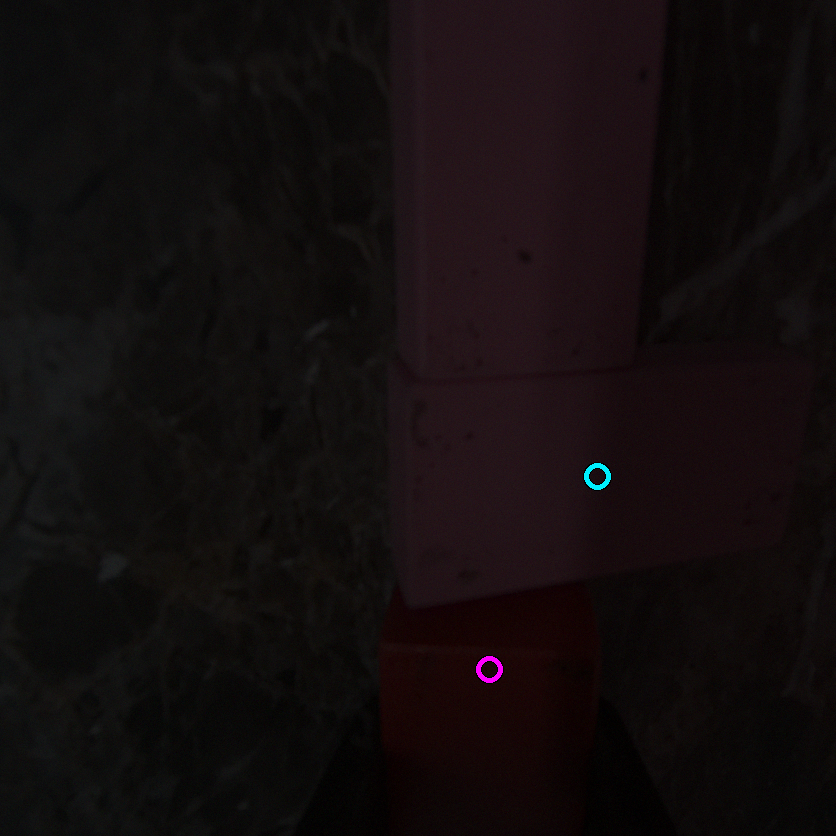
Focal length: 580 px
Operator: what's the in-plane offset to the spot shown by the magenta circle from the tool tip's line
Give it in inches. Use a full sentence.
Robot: Relative to where the gripper currently aims, the spot shown by the magenta circle lies 0.0 in right and 1.0 in up.
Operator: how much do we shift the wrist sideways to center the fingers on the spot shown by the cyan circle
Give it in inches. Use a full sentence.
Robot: Taken left-right from the claw, the spot shown by the cyan circle is located 0.6 in right.
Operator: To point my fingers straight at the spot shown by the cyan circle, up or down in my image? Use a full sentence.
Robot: Pointing the TCP at the spot shown by the cyan circle means moving it in the image up.
